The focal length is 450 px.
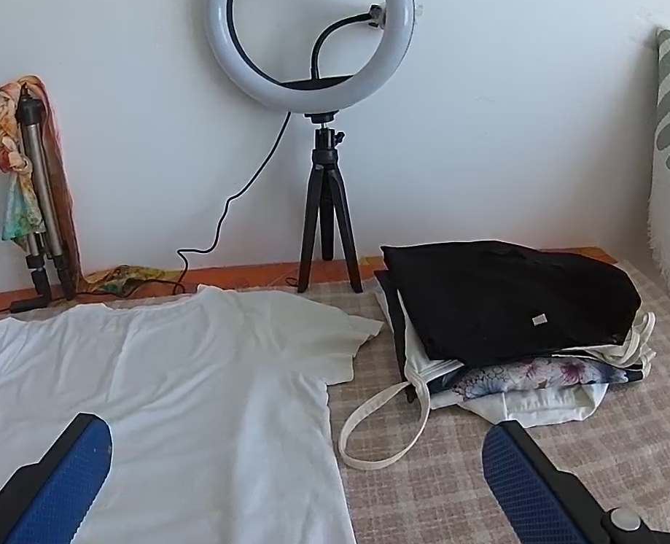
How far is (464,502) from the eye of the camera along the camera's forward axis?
11.58 inches

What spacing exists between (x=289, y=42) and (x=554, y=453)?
21.53 inches

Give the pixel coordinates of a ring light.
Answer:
(313, 22)

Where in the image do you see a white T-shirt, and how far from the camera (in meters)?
[174, 453], 0.335 meters

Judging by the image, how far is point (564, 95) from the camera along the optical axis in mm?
592

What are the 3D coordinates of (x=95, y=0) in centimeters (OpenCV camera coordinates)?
(-30.9, -37.3, 46.0)

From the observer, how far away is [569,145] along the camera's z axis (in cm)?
62.9

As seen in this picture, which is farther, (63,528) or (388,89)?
(388,89)

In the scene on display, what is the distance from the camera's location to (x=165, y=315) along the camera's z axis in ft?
1.761

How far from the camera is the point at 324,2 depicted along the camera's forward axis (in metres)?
0.505

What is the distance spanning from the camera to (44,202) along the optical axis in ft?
1.726

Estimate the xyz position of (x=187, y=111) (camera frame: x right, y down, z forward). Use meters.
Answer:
(-0.194, -0.218, 0.554)

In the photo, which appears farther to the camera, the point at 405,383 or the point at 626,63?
the point at 626,63

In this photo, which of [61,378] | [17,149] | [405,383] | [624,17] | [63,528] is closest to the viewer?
[63,528]

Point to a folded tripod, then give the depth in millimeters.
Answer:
(39, 190), 518 millimeters

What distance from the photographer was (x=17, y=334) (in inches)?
18.82

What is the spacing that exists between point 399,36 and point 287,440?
1.363ft

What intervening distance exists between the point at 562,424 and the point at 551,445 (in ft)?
0.100

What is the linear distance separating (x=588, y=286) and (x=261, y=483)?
0.355m

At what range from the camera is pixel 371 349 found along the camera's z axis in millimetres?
469
